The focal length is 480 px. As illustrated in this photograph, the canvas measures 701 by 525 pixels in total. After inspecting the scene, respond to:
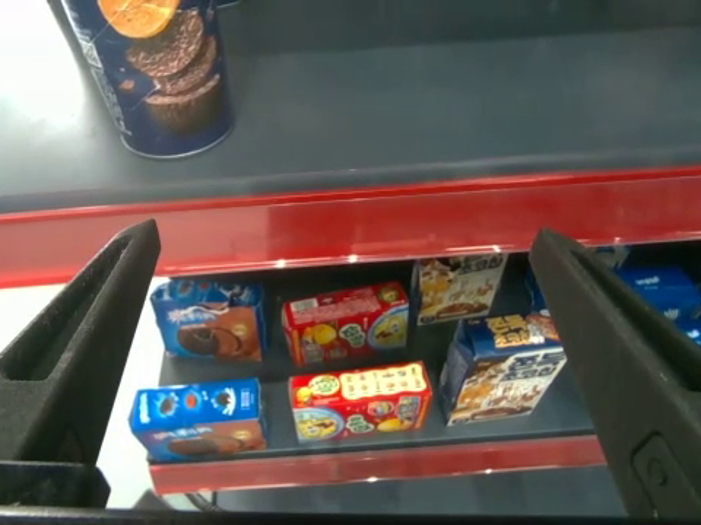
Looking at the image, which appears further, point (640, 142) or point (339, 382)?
point (339, 382)

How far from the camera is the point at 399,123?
0.27 m

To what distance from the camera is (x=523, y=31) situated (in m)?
0.35

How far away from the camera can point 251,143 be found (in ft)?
0.83

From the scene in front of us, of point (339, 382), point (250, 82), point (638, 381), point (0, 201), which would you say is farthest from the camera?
point (339, 382)

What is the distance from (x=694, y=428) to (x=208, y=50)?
0.22m

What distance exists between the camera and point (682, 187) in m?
0.26

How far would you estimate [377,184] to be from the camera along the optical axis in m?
0.24

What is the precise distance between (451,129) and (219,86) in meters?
0.13

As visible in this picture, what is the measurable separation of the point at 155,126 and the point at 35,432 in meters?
0.19

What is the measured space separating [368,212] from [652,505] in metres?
0.17

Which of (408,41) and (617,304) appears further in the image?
(408,41)

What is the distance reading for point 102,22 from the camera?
0.19 m

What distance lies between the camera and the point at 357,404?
49.9cm

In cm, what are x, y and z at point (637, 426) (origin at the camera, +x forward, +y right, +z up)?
(8.9, 5.1, -2.9)

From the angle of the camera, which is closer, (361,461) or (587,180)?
(587,180)

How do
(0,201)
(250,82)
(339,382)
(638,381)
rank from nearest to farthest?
(638,381) → (0,201) → (250,82) → (339,382)

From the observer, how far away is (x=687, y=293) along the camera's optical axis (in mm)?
576

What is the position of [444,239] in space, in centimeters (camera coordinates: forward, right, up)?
(25.5, 4.8, 1.2)

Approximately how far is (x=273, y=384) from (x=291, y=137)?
39.2 centimetres

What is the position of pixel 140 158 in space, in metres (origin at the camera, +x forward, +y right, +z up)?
(0.243, -0.111, 0.055)

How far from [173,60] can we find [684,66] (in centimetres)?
31.4

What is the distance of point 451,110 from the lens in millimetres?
282
